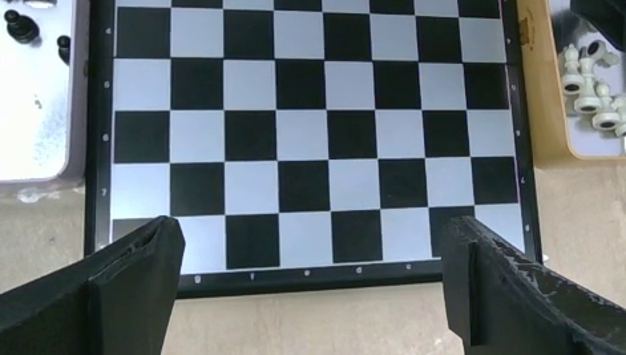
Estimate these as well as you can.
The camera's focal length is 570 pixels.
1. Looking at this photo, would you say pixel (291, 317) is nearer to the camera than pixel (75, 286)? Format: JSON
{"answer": false}
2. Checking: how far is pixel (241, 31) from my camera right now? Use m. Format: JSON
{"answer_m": 0.354}
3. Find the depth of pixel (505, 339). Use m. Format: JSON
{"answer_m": 0.102}
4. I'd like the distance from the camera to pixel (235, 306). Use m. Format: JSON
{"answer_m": 0.354}
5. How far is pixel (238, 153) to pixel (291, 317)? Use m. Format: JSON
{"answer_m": 0.105}
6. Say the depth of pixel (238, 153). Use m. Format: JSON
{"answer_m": 0.347}
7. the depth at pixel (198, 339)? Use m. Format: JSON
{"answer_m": 0.349}
